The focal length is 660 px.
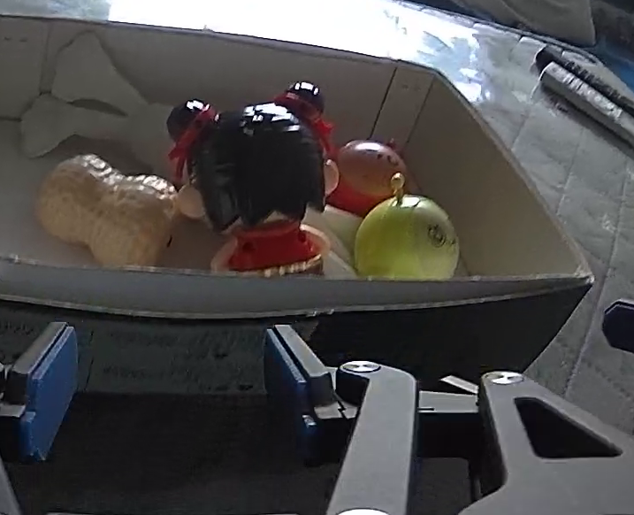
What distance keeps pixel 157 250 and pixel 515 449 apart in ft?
0.69

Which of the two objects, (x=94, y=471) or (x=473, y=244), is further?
(x=473, y=244)

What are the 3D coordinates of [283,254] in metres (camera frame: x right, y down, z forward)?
(-0.013, -0.001, 0.261)

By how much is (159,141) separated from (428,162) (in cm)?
17.6

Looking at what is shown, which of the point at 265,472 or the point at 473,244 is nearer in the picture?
the point at 265,472

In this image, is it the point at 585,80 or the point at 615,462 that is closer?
the point at 615,462

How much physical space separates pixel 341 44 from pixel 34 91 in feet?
1.01

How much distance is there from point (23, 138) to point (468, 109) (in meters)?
0.25

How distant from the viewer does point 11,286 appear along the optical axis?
17.9 centimetres

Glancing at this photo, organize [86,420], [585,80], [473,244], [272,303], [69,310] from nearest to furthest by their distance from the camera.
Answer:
[69,310]
[272,303]
[86,420]
[473,244]
[585,80]

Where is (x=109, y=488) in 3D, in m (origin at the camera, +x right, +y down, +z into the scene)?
(-0.071, 0.086, 0.219)

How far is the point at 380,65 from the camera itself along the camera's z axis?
38.9cm

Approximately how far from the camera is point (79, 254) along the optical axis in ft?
0.93

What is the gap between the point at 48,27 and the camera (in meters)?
0.30

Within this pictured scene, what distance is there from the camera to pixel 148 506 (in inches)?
8.67

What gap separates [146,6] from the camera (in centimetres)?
49.7

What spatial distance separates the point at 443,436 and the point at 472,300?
0.497 feet

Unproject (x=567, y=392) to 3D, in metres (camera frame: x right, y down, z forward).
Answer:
(0.140, 0.075, 0.339)

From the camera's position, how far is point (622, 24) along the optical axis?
216.8 centimetres

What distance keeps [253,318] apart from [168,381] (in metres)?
0.05

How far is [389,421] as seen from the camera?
0.302 feet

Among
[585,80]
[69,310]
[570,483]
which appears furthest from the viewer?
[585,80]

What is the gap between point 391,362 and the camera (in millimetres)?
262
